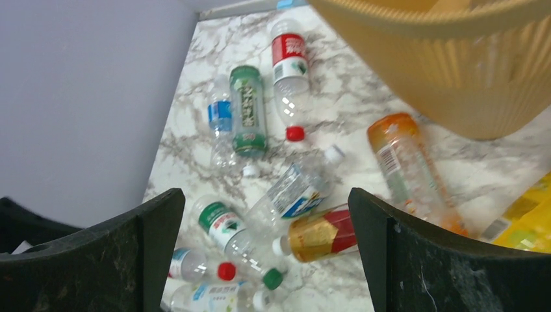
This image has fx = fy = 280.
Question: A curtain is lowered over the photo from its top edge. Which of the red cap at 295,133 or the green-capped bottle at 245,79 gets covered first?
Answer: the green-capped bottle

Question: Suppose the picture is rotated 360 degrees. Which side of the gripper would the green-capped bottle at 245,79 then be on, right or left?
Answer: left

